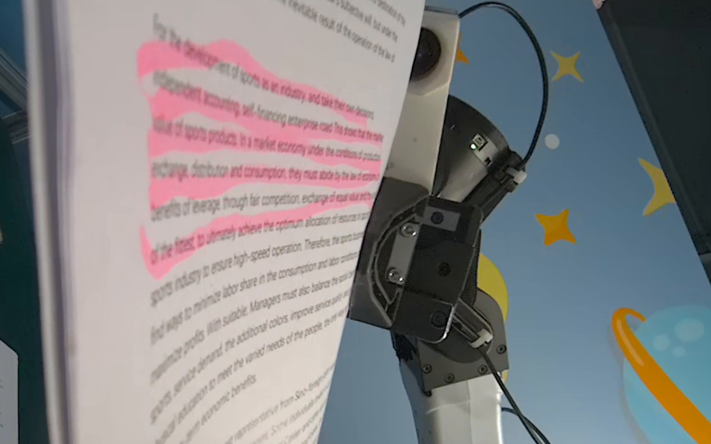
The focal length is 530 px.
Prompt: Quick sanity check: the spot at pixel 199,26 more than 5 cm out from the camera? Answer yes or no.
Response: yes

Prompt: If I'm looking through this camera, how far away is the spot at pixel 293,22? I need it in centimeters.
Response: 10.3

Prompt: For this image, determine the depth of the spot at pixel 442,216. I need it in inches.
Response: 11.3

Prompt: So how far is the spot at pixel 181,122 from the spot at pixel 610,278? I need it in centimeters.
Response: 92.0

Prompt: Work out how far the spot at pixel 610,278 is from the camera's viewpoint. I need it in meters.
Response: 0.907

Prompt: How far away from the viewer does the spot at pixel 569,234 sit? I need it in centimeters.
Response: 90.7

